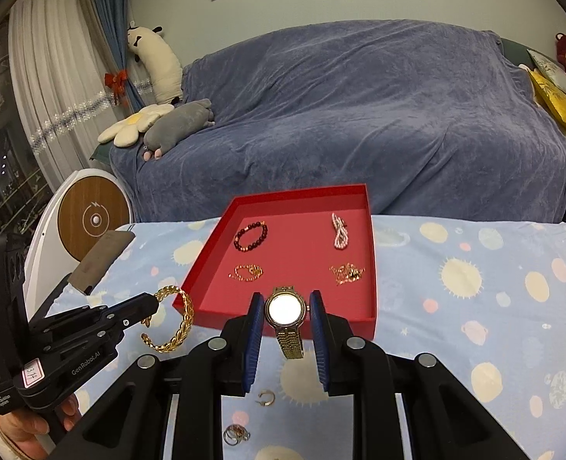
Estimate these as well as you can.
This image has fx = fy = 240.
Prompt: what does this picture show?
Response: two black robot grippers holding a watch and a gold chain over a spotted cloth, with a red tray of jewellery in front of a covered sofa.

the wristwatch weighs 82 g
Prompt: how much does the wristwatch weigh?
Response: 82 g

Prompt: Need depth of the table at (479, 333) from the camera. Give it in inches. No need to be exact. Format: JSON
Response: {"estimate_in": 7}

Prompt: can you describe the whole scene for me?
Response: a black gripper is holding a wristwatch over a table with a pale blue, spotted cloth, and another black robot arm on the left is holding a chunky gold chain. a red tray on the table has a few pieces of jewellery and a bundle of white cord in it, with a couple more small pieces lying on the cloth. behind it is a sofa under a grey-blue cover, with soft toys at one end and curtains to the left.

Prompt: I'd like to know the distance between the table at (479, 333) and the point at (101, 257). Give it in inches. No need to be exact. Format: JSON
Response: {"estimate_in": 29}

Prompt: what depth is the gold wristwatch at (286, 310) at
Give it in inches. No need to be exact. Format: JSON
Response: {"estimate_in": 5}

